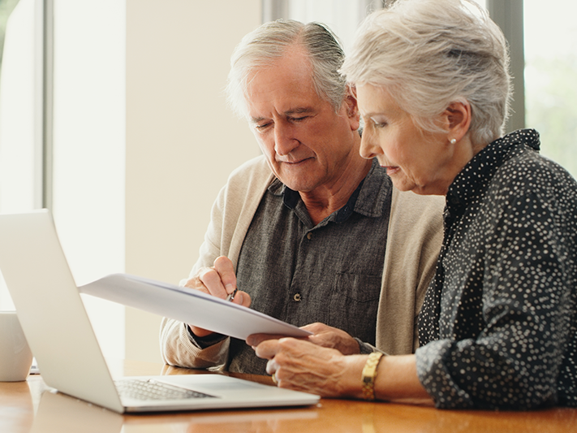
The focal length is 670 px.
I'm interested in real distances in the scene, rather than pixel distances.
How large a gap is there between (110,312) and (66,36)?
140 centimetres

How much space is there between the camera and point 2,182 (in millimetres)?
3393

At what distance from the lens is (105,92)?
2.83 meters

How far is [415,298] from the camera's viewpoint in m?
1.52

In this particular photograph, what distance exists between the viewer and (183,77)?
2.76m

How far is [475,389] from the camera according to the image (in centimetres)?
91

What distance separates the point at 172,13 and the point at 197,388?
199 centimetres

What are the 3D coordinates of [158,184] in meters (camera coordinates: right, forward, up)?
(-0.52, 2.69, 0.13)

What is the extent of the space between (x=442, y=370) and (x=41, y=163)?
117 inches

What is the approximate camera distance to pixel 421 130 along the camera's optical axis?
1167mm

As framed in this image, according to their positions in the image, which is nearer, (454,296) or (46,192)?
(454,296)

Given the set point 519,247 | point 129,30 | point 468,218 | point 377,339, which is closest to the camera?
point 519,247

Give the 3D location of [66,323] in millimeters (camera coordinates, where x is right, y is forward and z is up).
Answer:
(-318, 954, -153)

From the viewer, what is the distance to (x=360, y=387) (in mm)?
1018

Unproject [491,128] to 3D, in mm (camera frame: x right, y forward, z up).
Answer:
(358, 1185, 155)

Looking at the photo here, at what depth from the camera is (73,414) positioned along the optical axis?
924mm

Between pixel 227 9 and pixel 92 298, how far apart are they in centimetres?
142

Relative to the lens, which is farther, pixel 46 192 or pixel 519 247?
pixel 46 192

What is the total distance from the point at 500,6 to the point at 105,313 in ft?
6.43

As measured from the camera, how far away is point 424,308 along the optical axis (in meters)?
1.24

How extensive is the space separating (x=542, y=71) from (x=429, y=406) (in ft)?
5.26

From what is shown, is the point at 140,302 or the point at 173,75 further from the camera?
the point at 173,75

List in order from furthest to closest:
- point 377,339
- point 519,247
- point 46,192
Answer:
point 46,192
point 377,339
point 519,247
